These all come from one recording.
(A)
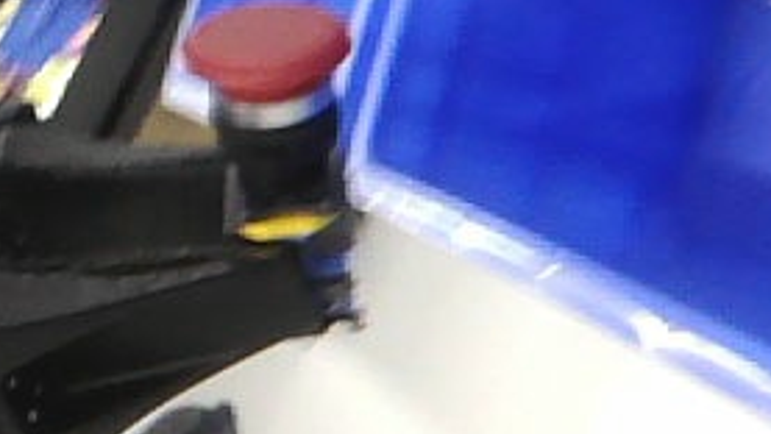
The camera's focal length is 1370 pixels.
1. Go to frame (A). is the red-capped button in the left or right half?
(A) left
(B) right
A
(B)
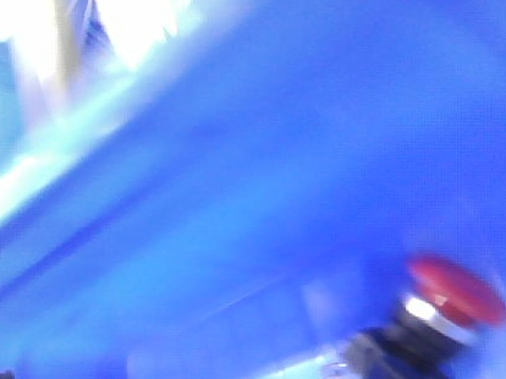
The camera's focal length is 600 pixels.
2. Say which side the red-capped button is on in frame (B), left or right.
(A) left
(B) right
B
